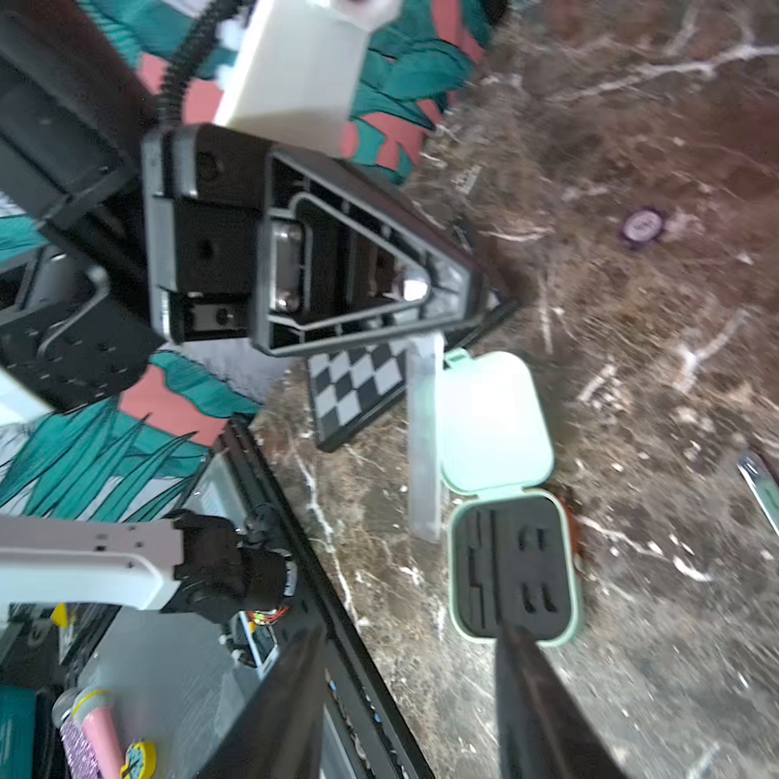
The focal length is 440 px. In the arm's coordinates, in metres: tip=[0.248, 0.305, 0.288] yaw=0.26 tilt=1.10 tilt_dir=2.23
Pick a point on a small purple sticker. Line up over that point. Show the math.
Small purple sticker: at (644, 225)
Where the gripper would land: (657, 656)
Offset right in the image ≈ 0.069 m, after correcting for the viewing angle (in raw pixels, the point is left of the landing spot)
Offset up in the image ≈ 0.318 m
Image right, in the arm's axes = (cos(yaw), sin(yaw)) = (cos(0.26), sin(0.26)) = (0.966, 0.257)
Image up, in the arm's axes = (-sin(yaw), cos(yaw)) = (-0.257, 0.966)
Move = offset right × image right + offset up × image up = 0.069 × (0.966, 0.257) + 0.318 × (-0.257, 0.966) = (-0.015, 0.325) m
Goal = tip + move = (0.248, 0.305) + (-0.015, 0.325) = (0.233, 0.630) m
Distance to move = √((-0.015)² + 0.325²) = 0.325 m
Lined up to begin with (within 0.02 m)? 0.325 ≥ 0.02, so no
